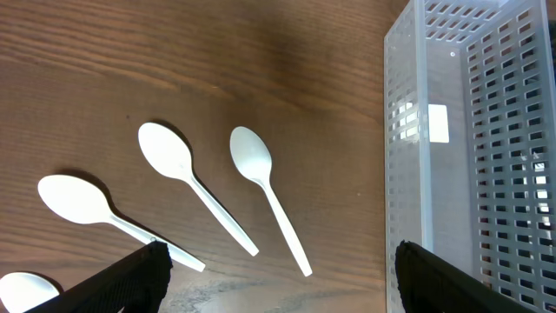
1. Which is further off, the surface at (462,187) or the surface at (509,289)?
surface at (462,187)
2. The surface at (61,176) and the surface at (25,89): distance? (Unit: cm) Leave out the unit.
10.1
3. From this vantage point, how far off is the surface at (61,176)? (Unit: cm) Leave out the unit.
26.4
